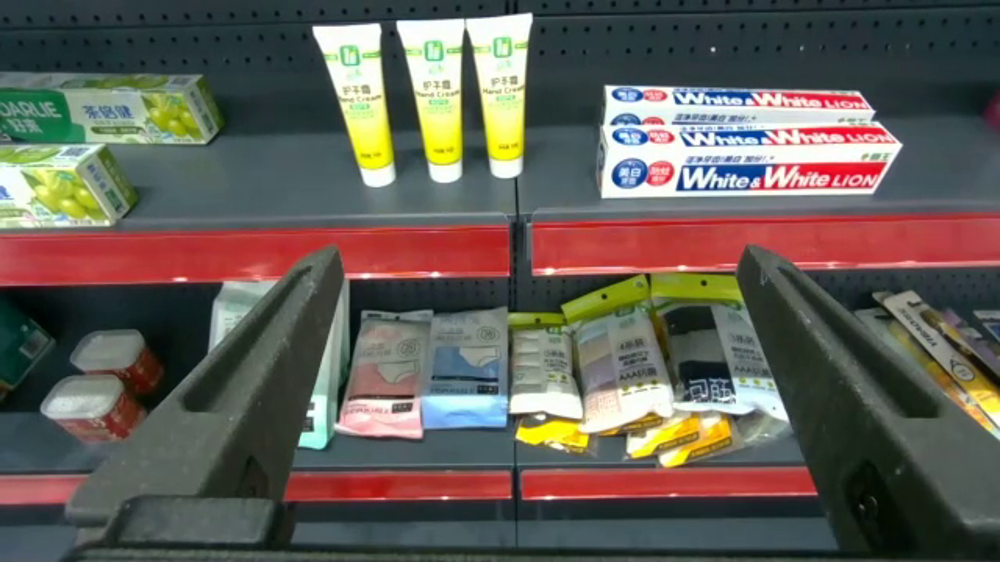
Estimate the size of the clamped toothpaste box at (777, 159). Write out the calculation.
Actual span ≈ 21.9 cm
Opposite edges: (597, 162), (894, 158)
Span in the image = √((894 - 597)² + (162 - 158)²) = 297 px
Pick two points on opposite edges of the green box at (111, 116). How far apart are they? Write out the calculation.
Actual span ≈ 6.2 cm
Opposite edges: (111, 76), (111, 143)
Span in the image = 143 - 76 = 67 px
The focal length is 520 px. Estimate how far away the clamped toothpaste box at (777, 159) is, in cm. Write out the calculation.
Depth = focal length · actual span / span in the image = 520 · 21.9 / 297 = 38.3 cm
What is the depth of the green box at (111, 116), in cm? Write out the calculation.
Depth = focal length · actual span / span in the image = 520 · 6.2 / 67 = 48.1 cm
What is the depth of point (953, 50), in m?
0.586
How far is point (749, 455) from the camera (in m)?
0.670
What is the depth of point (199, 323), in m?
0.853
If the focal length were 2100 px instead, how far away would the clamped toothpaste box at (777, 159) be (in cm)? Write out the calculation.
Depth = focal length · actual span / span in the image = 2100 · 21.9 / 297 = 154.8 cm
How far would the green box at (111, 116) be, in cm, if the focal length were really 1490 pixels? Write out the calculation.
Depth = focal length · actual span / span in the image = 1490 · 6.2 / 67 = 137.9 cm
